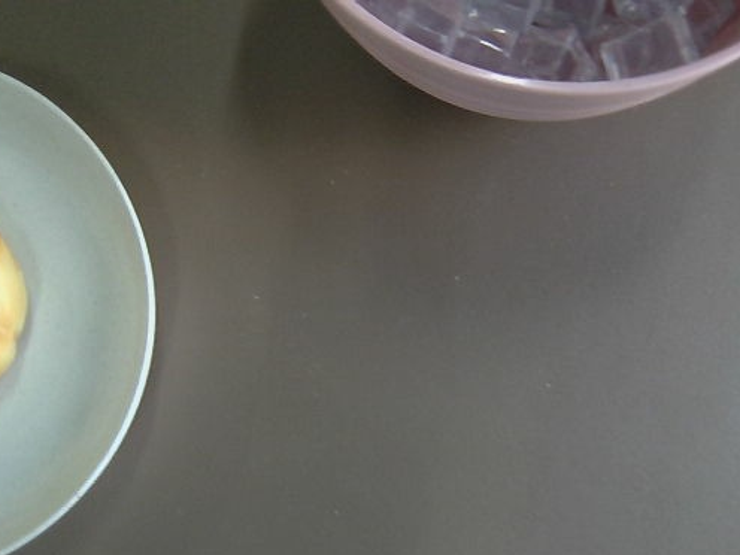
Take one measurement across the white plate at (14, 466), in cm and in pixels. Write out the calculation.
Actual span ≈ 18.1 cm
Edges: (42, 97), (42, 530)
Span in pixels = 530 - 97 = 433 px
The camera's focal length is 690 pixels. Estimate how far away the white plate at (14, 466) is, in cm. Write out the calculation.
Depth = focal length * actual span / span in pixels = 690 * 18.1 / 433 = 28.8 cm
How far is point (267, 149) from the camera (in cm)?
29.3
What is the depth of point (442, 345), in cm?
29.0
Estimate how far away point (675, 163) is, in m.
0.294
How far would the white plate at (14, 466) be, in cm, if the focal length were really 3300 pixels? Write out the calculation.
Depth = focal length * actual span / span in pixels = 3300 * 18.1 / 433 = 137.9 cm
